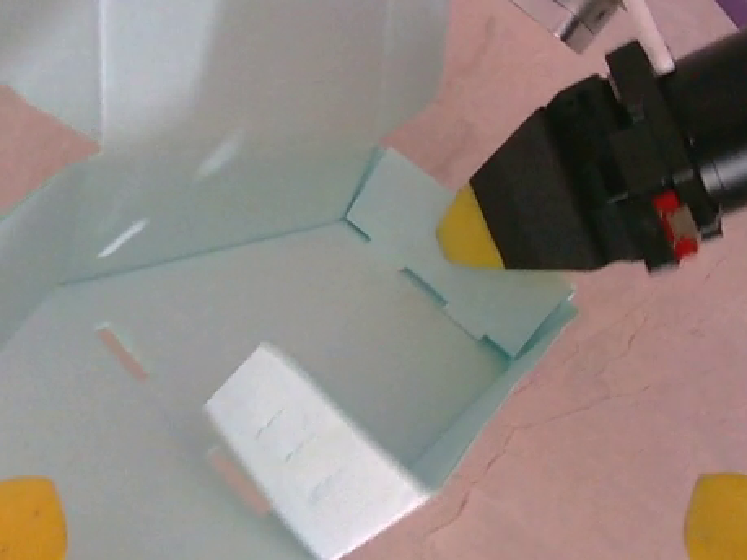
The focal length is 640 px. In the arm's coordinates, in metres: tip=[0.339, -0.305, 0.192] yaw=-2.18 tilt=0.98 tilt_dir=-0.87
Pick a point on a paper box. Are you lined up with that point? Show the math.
Paper box: at (227, 339)
Spot straight below the gripper: (270, 544)
Error right in the image ≈ -0.011 m
Error up in the image ≈ 0.061 m
Image right, in the arm's axes = (cos(yaw), sin(yaw)) = (cos(-2.18), sin(-2.18)) = (-0.572, -0.820)
Image up, in the arm's axes = (-sin(yaw), cos(yaw)) = (0.820, -0.572)
Move = error right * image right + error up * image up = -0.011 * (-0.572, -0.820) + 0.061 * (0.820, -0.572) = (0.056, -0.026) m
New position = tip + move = (0.339, -0.305) + (0.056, -0.026) = (0.395, -0.331) m
Distance to move = sqrt(0.056^2 + (-0.026)^2) = 0.062 m
Lined up (within 0.02 m)? 0.062 >= 0.02, so no
